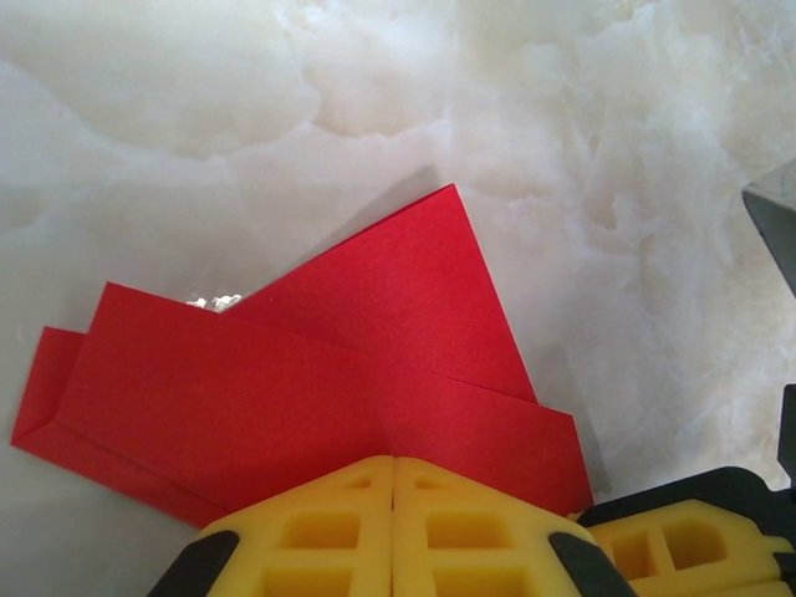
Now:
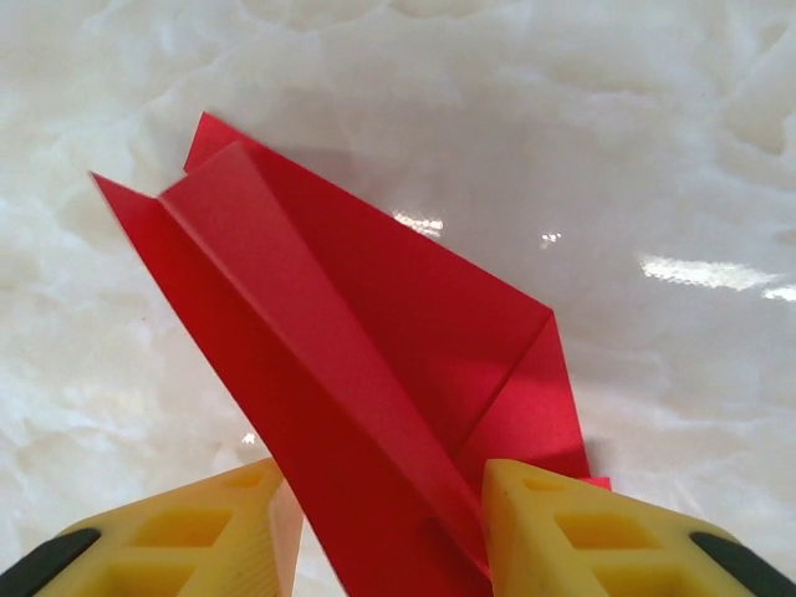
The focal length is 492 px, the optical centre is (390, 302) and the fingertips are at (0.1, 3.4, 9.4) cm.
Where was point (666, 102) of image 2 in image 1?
[553, 201]
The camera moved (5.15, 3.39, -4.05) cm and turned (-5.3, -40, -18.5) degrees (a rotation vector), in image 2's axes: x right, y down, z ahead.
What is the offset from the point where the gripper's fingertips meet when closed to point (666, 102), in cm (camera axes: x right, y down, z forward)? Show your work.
Match in image 1: (553, 201)
Lens distortion: small
Without the rotation = (553, 201) rotated by (5.3, 40, 18.5) degrees = (1274, 242)
Parallax in x = 1274 - 666 = 608 px
Pixels from centre = 1274 - 390 = 884 px
Depth = (focal length × move right - pixels from centre × move ahead) / parallax = (492 × 5.15 - 884 × (-4.05)) / 608 = (2533.8 - (-3580.2)) / 608 = 6114 / 608 = 10.1 cm
Right of the camera = (x - centre x) × depth / focal length = (666 - 390) × 10.1 / 492 = 5.7 cm
Down from the camera = (y - centre y) × depth / focal length = (102 - 302) × 10.1 / 492 = -4.1 cm
From the fingertips = (right, down, depth) - fingertips = (5.7, -4.1, 10.1) - (0.1, 3.4, 9.4) = (5.6, -7.5, 0.7) cm
Between the fingers? no
